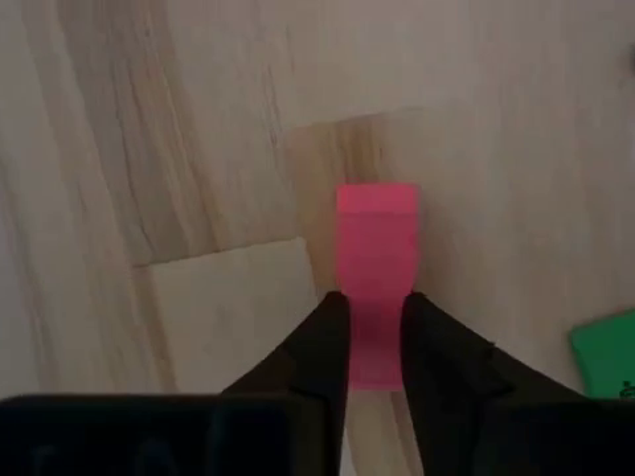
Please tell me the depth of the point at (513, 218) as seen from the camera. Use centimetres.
~10.3 cm.

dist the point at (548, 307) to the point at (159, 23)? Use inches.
~4.6 in.

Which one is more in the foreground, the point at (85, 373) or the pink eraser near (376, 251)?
The pink eraser near (376, 251).

